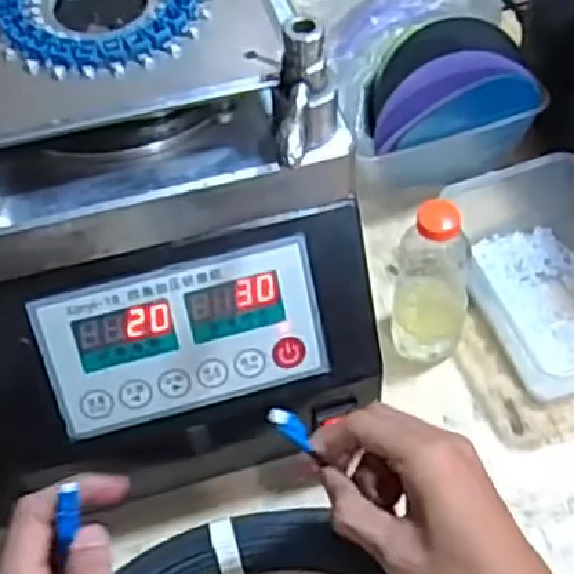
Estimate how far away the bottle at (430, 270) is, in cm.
60.3
